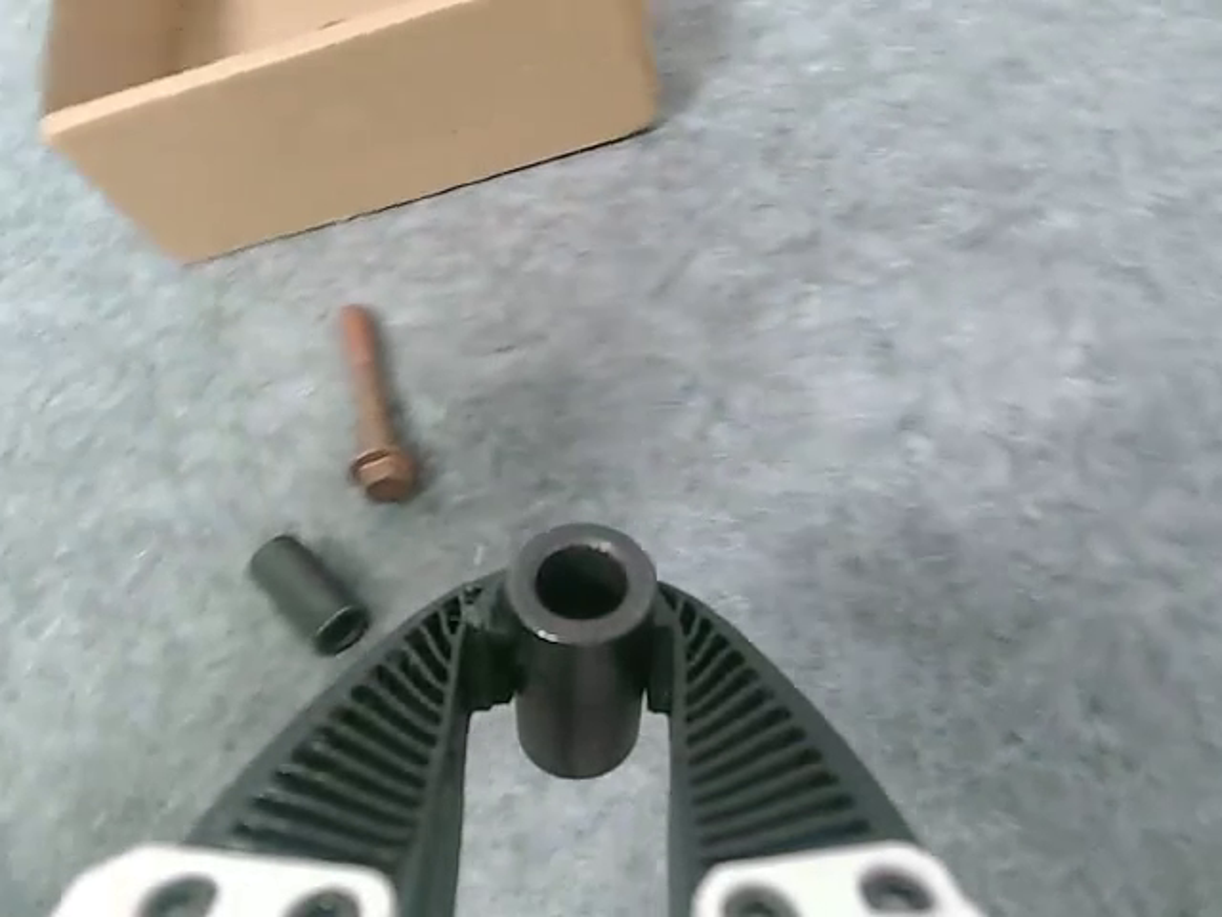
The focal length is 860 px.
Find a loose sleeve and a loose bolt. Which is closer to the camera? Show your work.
Loose sleeve: at (312, 593), depth ≈ 23.4 cm
Loose bolt: at (371, 407), depth ≈ 26.5 cm
Compare the depths: 23.4 < 26.5
Answer: loose sleeve
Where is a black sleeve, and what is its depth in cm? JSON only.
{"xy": [581, 593], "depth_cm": 11.3}
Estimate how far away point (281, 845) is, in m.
0.08
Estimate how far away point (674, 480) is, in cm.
24.8
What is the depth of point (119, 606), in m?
0.26
